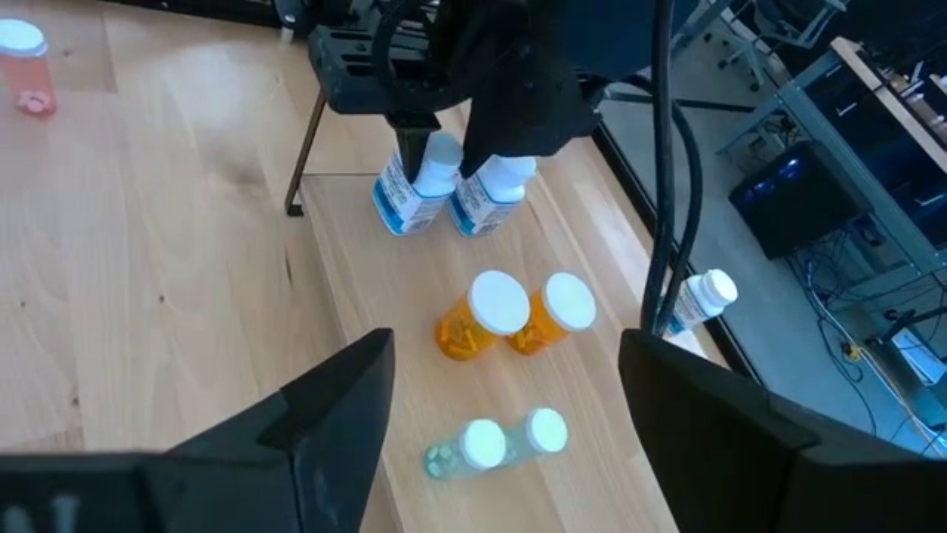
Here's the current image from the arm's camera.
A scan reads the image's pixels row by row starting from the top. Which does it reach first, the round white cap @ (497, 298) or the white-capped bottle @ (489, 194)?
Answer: the white-capped bottle
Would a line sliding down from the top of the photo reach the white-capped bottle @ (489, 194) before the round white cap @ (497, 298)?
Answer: yes
